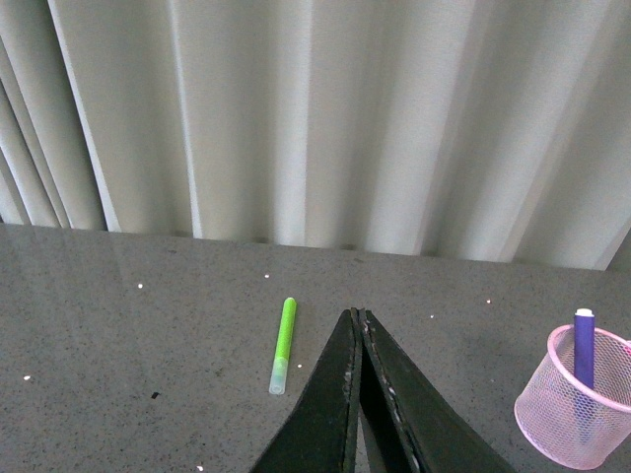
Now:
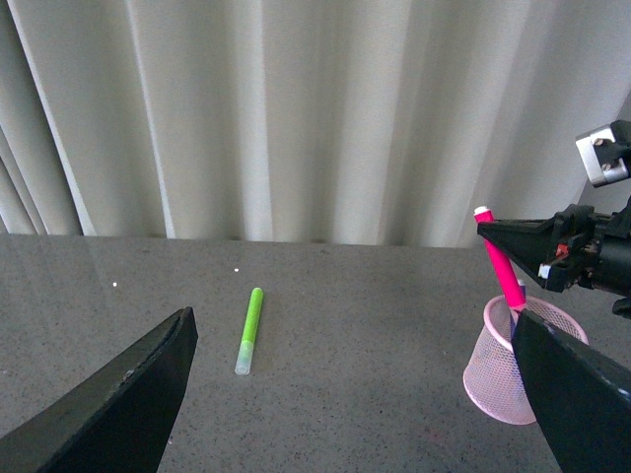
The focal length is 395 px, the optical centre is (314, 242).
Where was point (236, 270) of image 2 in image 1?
[266, 276]
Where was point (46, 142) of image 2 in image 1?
[75, 133]
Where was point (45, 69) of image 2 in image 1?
[79, 57]
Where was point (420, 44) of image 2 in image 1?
[479, 44]
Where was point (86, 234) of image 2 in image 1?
[110, 229]
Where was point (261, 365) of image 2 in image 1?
[296, 384]
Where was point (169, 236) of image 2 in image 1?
[195, 236]
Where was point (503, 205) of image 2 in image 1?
[547, 221]
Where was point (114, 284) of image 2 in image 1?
[140, 285]
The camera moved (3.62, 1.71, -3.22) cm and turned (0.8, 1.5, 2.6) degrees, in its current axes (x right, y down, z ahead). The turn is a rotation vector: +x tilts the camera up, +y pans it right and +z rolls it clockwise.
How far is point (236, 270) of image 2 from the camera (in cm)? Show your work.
Match in image 1: (266, 276)
Lens distortion: small
Corrected for the turn = (266, 276) rotated by (-0.8, -1.5, -2.6) degrees = (257, 284)
Disparity in x = 257 − 236 = 21 px
Pixels from centre = 257 − 314 = -57 px
Depth = (focal length × move right − pixels from centre × move ahead) ÷ disparity = (395 × 3.62 − (-57) × (-3.22)) ÷ 21 = (1429.9 − 183.54) ÷ 21 = 1246.36 ÷ 21 = 59.4 cm
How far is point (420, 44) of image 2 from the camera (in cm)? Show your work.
Match in image 1: (479, 44)
Lens distortion: small
Corrected for the turn = (479, 44) rotated by (-0.8, -1.5, -2.6) degrees = (457, 46)
Disparity in x = 457 − 420 = 37 px
Pixels from centre = 457 − 314 = 143 px
Depth = (focal length × move right − pixels from centre × move ahead) ÷ disparity = (395 × 3.62 − 143 × (-3.22)) ÷ 37 = (1429.9 − (-460.46)) ÷ 37 = 1890.36 ÷ 37 = 51.1 cm
